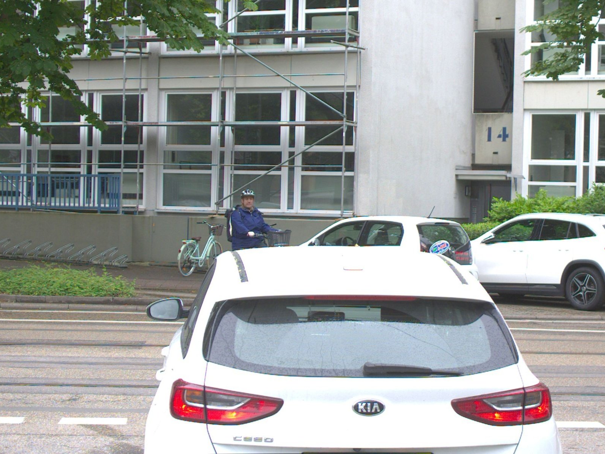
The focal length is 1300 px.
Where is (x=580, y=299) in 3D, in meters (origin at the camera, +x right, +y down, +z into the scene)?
(4.52, 1.17, 21.00)

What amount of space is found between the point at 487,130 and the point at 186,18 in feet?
44.3

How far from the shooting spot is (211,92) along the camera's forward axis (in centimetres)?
3096

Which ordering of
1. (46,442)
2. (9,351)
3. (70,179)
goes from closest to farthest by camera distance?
(46,442) < (9,351) < (70,179)

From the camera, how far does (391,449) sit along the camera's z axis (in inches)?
193

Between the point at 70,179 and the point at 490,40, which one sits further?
the point at 490,40

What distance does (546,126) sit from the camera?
35946mm

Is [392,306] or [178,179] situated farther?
[178,179]

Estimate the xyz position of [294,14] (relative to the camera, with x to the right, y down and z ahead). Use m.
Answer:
(-0.18, -4.90, 30.02)

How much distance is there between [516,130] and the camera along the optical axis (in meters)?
35.9

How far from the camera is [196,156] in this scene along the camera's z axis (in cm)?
3247

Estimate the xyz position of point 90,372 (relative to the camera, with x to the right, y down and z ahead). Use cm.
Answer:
(-194, 131, 1186)

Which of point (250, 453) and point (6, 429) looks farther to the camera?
point (6, 429)

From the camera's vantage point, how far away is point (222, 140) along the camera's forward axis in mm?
33930

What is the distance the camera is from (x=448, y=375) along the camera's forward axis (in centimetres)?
494

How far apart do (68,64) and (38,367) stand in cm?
1524

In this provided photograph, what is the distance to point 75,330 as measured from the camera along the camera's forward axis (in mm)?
15562

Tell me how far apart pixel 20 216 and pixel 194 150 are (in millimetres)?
4446

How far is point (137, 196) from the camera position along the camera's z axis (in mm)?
31900

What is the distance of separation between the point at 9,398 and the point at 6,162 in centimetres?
2471

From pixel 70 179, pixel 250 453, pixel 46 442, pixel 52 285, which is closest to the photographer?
pixel 250 453

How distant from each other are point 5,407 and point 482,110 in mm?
27422

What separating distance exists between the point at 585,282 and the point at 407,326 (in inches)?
646
